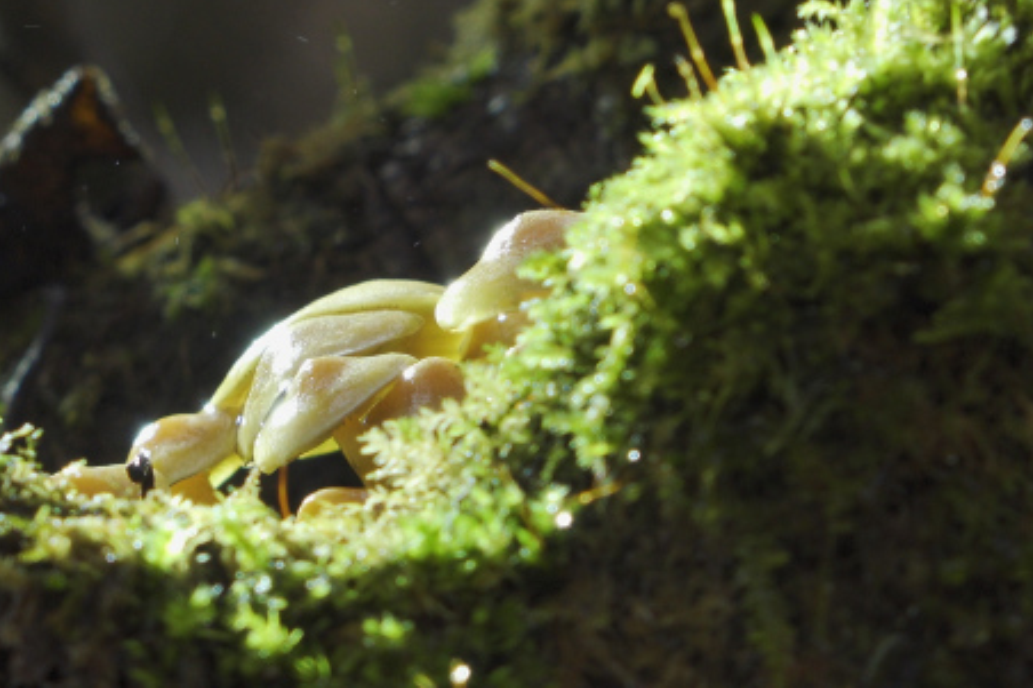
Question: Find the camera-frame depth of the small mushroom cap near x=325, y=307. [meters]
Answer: 0.131

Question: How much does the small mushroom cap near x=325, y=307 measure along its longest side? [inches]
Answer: 1.0

